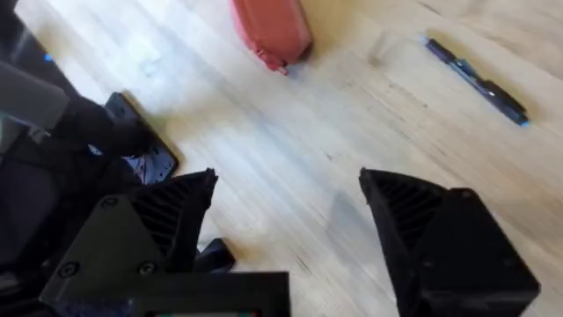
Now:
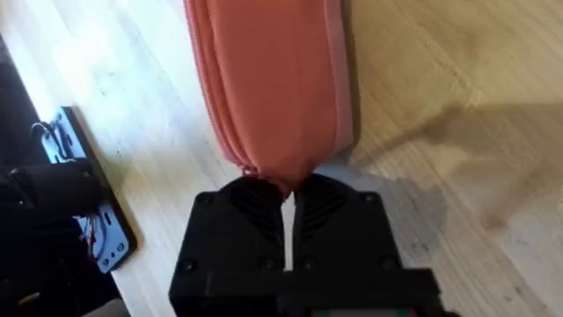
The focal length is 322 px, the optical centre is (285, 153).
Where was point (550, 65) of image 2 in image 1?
out of view
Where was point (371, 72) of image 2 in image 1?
[309, 14]
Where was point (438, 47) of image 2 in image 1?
out of view
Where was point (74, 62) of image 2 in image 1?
[124, 62]
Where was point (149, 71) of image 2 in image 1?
[182, 51]
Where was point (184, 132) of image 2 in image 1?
[209, 78]
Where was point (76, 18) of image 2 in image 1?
[126, 35]
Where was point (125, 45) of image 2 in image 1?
[164, 41]
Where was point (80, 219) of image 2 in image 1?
[132, 161]
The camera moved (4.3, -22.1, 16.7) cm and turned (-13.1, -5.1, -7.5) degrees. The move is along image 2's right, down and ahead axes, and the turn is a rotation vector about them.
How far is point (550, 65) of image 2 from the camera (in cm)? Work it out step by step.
Same point in image 1: out of view, so can't triangulate
Depth by eye ≈ 16.7 cm
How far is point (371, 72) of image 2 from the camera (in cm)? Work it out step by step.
Same point in image 1: (309, 14)
Lens distortion: small
Without the rotation = (309, 14) rotated by (13.1, 5.1, 7.5) degrees = (370, -80)
Parallax in y = -80 - 72 = -152 px
Pixels from centre = -80 - 153 = -233 px
Depth = (focal length · move down - pixels from centre · move ahead) / parallax = (322 · (-22.1) - (-233) · 16.7) / (-152) = (-7116.2 - (-3891.1)) / (-152) = -3225.1 / (-152) = 21.2 cm
